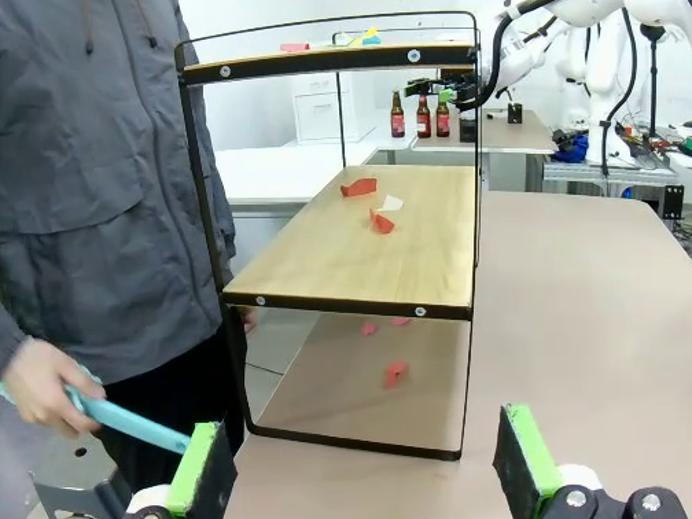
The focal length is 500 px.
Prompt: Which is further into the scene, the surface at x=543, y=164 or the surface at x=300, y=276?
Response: surface at x=543, y=164

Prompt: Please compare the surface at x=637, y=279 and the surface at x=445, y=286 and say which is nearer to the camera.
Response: surface at x=445, y=286

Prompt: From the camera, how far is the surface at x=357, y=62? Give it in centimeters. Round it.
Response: 29

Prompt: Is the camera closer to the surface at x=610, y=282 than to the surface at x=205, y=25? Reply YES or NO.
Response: YES

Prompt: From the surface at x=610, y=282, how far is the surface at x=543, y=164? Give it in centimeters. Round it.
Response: 150

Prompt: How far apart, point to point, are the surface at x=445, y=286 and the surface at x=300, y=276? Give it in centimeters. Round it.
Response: 12

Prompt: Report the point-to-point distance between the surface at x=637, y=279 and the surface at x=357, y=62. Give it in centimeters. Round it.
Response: 60

